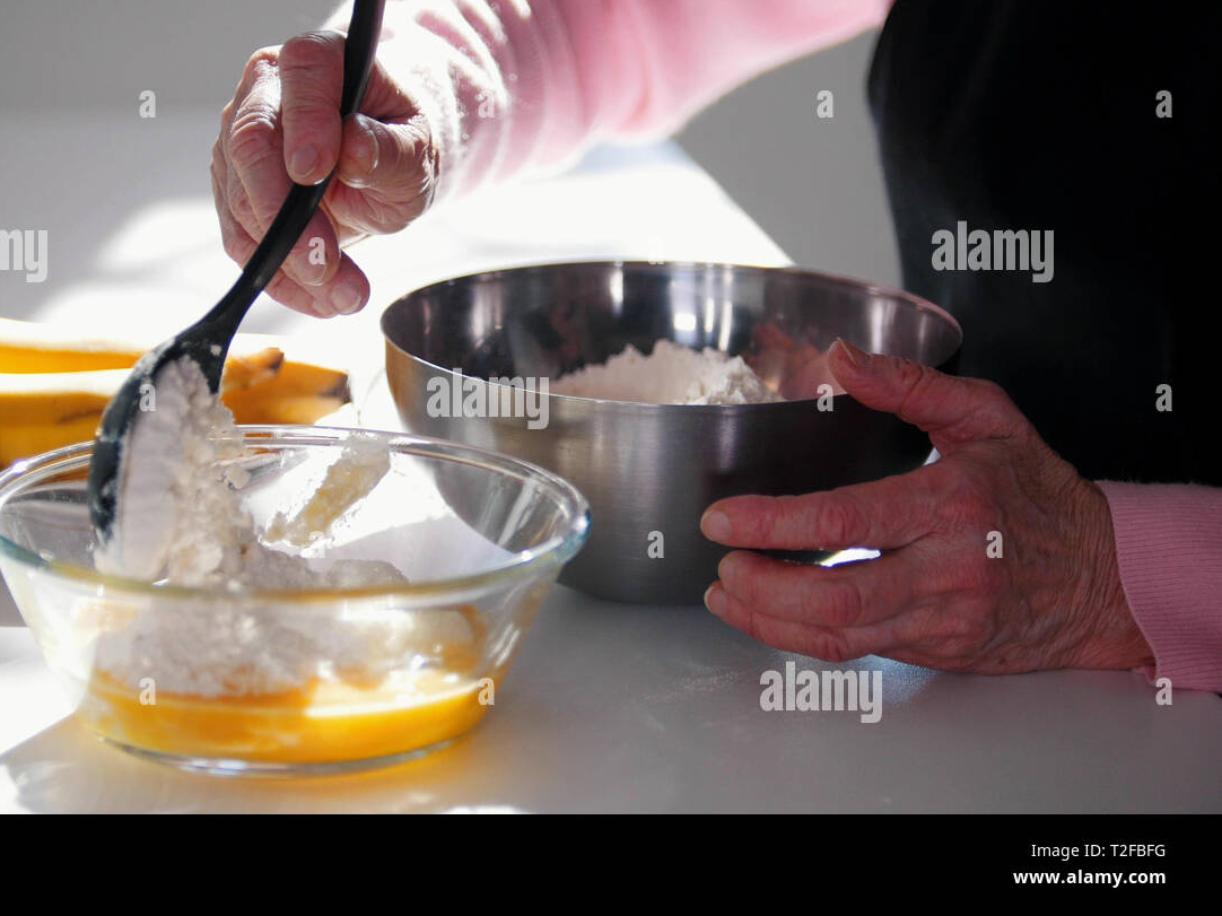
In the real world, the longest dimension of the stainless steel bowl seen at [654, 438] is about 20.8 centimetres.
